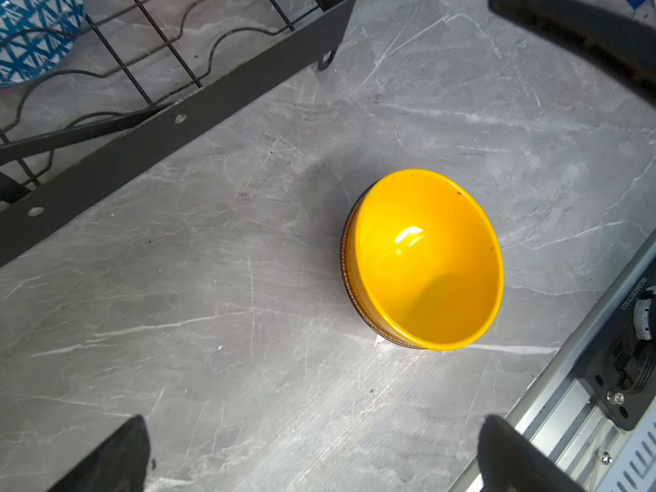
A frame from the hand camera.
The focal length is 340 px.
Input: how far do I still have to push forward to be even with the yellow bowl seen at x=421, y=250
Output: Around 17.3 centimeters
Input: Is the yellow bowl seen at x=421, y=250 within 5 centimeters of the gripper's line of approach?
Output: No
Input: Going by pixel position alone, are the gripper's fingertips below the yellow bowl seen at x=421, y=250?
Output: Yes
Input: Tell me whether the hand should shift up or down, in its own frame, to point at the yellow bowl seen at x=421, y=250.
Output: Down
